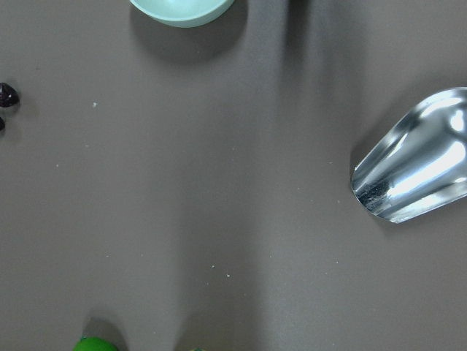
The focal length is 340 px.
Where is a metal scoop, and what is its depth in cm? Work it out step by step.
Pixel: (414, 172)
Edge pixels: (401, 118), (437, 207)
Size in the image = √((437 - 401)² + (207 - 118)²) = 96 px
Physical size ≈ 9.5 cm
Depth = focal length × physical size / size in the image = 340 × 9.5 / 96 = 33.6 cm
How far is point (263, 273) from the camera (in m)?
0.365
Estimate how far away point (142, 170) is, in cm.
38.3
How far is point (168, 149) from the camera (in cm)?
38.0
